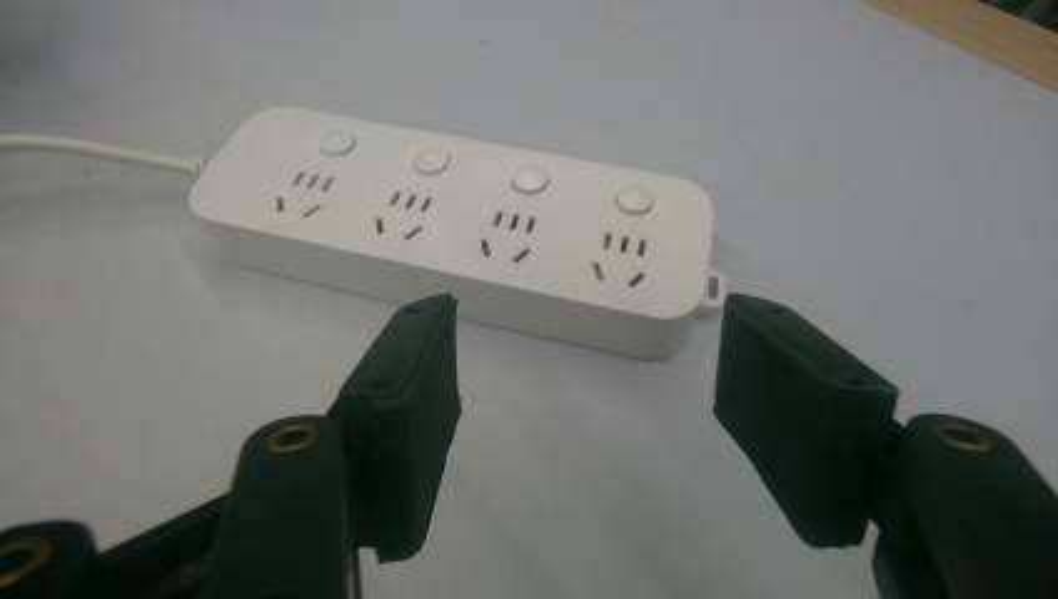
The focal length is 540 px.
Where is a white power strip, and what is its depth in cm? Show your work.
Position in the image: (380, 210)
Opposite edges: (207, 167), (706, 278)
Span in the image = √((706 − 207)² + (278 − 167)²) = 511 px
Physical span ≈ 20.2 cm
Depth = focal length × physical span / span in the image = 540 × 20.2 / 511 = 21.3 cm
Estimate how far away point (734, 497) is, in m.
0.184
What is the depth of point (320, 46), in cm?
31.7
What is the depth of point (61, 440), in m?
0.193
